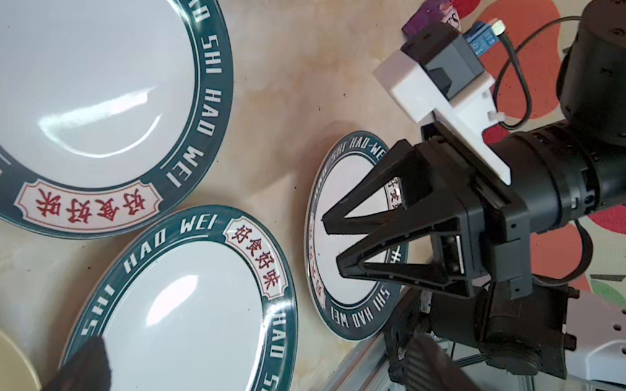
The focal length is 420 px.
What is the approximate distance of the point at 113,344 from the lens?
0.238 m

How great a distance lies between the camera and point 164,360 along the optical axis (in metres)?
0.268

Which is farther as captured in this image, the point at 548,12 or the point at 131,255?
the point at 548,12

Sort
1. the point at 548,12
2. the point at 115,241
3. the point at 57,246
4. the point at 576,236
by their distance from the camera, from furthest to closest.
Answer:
1. the point at 576,236
2. the point at 548,12
3. the point at 115,241
4. the point at 57,246

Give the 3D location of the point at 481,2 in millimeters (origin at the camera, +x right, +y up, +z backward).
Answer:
(273, 299, -677)

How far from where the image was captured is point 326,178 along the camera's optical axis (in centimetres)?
38.2

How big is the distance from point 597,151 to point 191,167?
244 mm

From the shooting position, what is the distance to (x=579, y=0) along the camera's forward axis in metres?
0.610

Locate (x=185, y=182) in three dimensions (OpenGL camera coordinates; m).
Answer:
(-0.080, 0.008, -0.254)

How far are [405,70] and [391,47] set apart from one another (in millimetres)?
291

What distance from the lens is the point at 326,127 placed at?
0.395 metres

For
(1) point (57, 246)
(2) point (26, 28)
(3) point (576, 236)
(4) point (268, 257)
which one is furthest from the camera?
(3) point (576, 236)

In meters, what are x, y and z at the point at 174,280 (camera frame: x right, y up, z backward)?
(-0.089, -0.049, -0.265)

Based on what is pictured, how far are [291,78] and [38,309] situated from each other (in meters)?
0.240

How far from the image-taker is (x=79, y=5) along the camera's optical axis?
0.203 m

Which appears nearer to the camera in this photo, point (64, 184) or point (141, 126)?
point (64, 184)

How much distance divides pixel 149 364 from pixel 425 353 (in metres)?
0.214

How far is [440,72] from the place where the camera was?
220mm

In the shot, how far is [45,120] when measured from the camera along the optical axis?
19.8 centimetres

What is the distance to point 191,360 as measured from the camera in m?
0.282

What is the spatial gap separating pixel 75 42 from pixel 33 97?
0.036m

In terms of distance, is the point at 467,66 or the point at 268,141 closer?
the point at 467,66

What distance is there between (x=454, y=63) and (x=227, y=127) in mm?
159
